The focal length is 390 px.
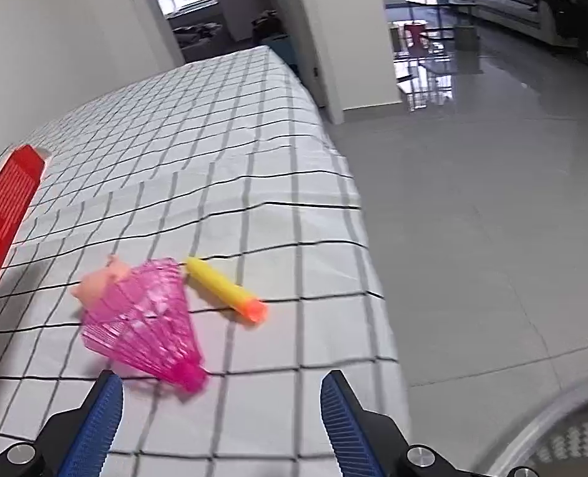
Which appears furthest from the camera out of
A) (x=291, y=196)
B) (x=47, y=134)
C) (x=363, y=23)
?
(x=363, y=23)

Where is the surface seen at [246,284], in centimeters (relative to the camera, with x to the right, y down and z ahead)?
(-2.9, 2.8, 23.6)

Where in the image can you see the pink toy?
(151, 320)

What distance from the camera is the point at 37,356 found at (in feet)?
0.715

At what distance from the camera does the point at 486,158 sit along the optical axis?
5.505 ft

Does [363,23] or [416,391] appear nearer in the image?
[416,391]

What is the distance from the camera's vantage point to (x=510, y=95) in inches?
88.85

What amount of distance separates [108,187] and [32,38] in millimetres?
1261

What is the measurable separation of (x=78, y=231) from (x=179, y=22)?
5853 millimetres

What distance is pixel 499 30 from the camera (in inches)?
154.64

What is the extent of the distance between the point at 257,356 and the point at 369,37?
7.039 feet

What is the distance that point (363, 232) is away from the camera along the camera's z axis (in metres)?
0.265

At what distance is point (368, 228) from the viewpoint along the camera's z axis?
1.420m

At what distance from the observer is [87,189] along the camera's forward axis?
42.4cm

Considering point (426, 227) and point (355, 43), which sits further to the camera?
point (355, 43)

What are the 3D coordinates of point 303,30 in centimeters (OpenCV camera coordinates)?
(11.1, -125.8, 208.5)

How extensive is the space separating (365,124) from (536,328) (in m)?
1.511

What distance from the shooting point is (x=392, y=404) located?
0.512ft
